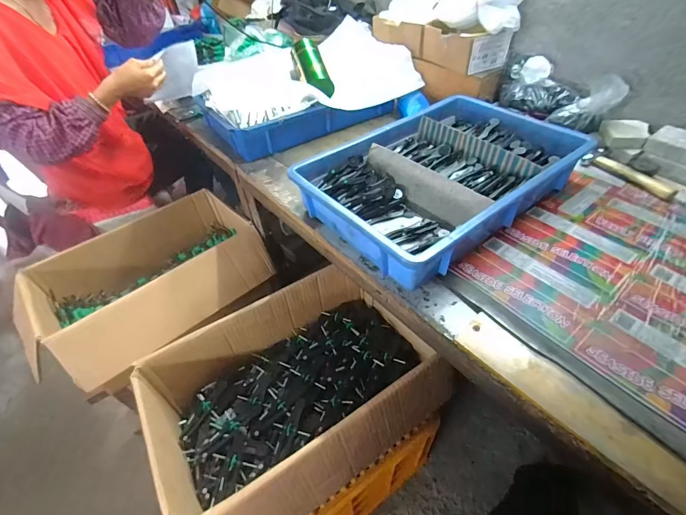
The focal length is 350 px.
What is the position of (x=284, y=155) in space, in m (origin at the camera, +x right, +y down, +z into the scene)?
(-0.128, -0.221, 0.757)

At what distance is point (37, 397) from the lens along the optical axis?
1053mm

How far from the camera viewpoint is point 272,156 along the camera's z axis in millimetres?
762

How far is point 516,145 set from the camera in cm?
65.9

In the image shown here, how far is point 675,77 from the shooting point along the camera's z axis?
2.130 ft

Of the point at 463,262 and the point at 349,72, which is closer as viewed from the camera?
the point at 463,262

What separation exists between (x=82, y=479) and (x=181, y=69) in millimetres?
1122

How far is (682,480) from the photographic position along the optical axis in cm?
30.4

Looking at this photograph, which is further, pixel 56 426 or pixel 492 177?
pixel 56 426

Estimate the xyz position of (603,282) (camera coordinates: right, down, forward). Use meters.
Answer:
(0.355, 0.034, 0.474)

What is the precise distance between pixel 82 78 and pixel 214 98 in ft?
1.229

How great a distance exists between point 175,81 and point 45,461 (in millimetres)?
1093

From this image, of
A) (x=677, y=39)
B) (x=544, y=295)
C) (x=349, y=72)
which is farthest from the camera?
(x=349, y=72)

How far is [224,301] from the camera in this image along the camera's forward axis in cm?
80.3

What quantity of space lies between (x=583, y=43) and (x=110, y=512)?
154.7 cm

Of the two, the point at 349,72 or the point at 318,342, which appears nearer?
the point at 318,342

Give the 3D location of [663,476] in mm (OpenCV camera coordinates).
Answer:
(284, 193, 308)

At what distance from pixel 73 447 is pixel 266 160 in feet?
3.182

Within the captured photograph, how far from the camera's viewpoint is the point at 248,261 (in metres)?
0.823

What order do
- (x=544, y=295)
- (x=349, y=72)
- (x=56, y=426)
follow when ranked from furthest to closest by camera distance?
1. (x=56, y=426)
2. (x=349, y=72)
3. (x=544, y=295)

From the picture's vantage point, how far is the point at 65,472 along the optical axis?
94.2 centimetres

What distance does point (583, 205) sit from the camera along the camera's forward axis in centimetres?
59.9

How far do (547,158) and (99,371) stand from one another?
0.944m
